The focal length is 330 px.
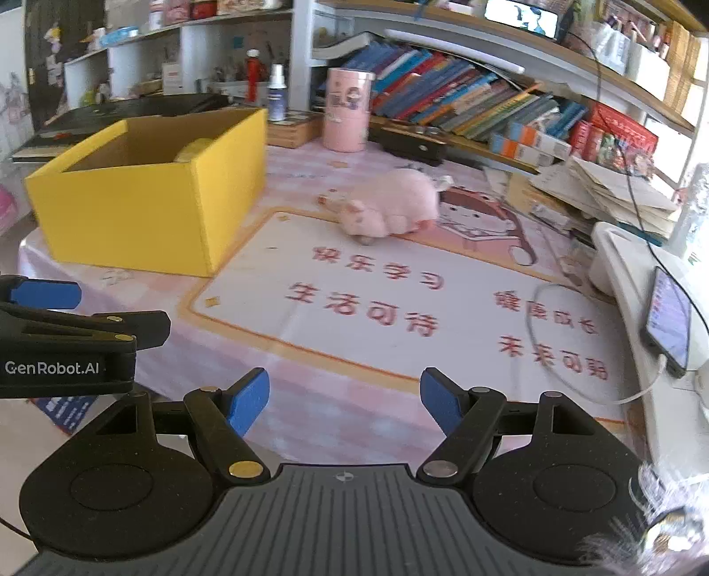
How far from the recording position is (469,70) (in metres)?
0.577

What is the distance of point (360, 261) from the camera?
13.75 inches

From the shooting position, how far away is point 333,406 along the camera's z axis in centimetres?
23.0

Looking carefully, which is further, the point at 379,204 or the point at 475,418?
the point at 379,204

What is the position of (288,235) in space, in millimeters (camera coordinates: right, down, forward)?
(-61, -68, 373)

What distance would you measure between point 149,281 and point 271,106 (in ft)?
1.488

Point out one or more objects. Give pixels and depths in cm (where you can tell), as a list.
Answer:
- yellow tape roll [195,148]
- pink plush pig [390,208]: 33.7 cm
- pink cylinder [348,109]: 54.4 cm
- yellow cardboard box [132,217]: 26.0 cm
- phone [668,321]

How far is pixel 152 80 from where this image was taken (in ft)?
2.868

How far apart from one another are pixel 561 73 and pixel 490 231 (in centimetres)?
58.4

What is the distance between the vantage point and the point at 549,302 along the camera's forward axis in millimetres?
331

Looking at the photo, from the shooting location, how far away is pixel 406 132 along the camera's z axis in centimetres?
58.4

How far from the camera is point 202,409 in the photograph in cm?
7.7

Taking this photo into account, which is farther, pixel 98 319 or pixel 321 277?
pixel 321 277

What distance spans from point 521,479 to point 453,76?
793 mm

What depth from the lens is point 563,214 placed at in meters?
0.507

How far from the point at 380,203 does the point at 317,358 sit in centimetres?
17.8

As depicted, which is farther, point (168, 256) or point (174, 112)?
point (174, 112)

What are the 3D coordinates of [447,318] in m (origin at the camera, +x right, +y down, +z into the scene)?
(0.099, 0.022, 0.299)
